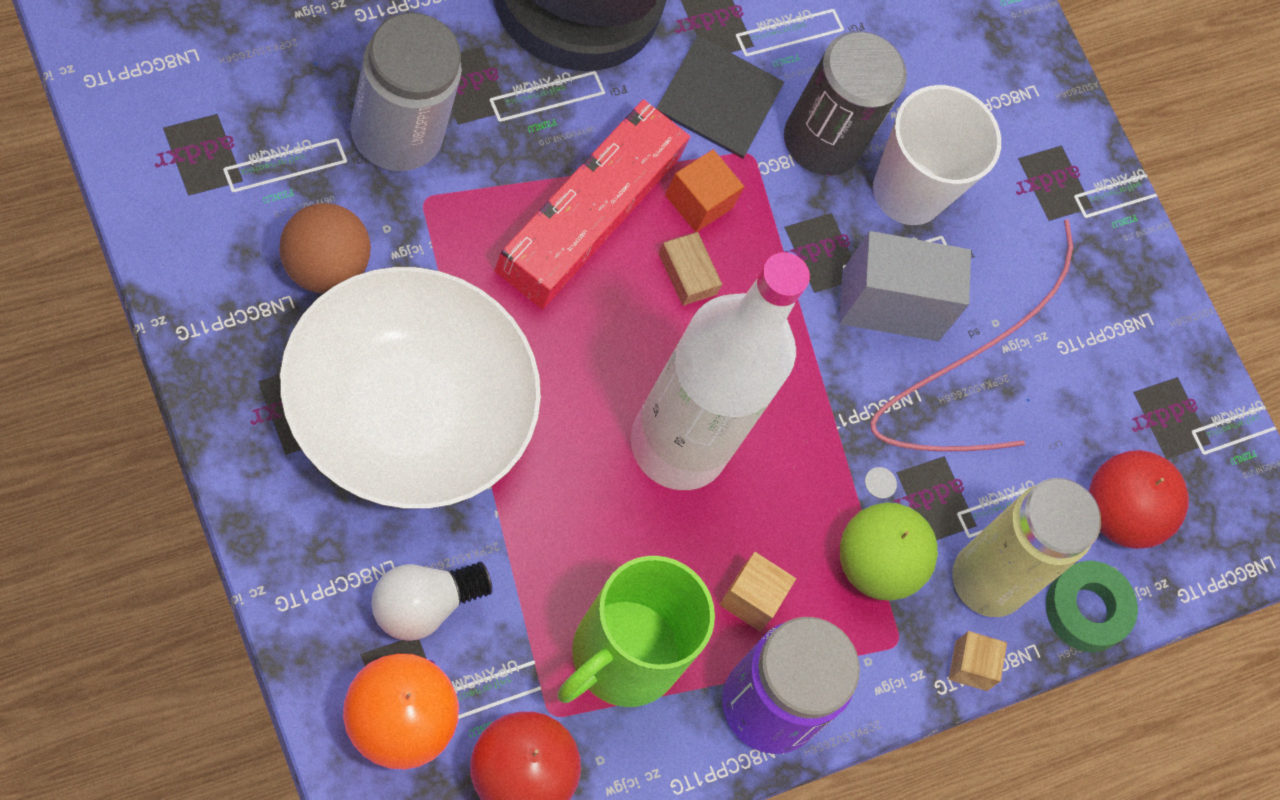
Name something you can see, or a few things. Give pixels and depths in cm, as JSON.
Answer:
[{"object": "bowl", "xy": [410, 387], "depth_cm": 169.4}]

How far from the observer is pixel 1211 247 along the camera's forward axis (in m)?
3.032

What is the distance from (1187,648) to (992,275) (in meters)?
1.115

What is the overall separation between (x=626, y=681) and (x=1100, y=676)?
1.316 m

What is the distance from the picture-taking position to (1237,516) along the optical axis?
1804 millimetres

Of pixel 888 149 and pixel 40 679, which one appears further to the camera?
pixel 40 679

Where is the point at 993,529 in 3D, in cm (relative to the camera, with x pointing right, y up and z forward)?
(25.4, -9.3, 165.1)

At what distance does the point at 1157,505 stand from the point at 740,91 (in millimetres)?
466

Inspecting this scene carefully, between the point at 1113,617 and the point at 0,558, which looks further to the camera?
the point at 0,558

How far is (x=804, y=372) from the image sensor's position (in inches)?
69.75

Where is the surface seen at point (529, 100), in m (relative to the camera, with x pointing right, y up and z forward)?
(-0.087, 0.236, 1.811)

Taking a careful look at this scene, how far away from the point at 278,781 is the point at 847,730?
102.0 cm

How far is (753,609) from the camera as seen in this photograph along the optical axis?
65.30 inches

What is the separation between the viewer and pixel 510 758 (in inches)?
60.67

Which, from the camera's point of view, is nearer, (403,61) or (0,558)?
(403,61)

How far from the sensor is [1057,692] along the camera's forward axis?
2.747 meters

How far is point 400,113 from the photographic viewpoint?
5.497 ft

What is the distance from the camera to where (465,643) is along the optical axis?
1.634 meters
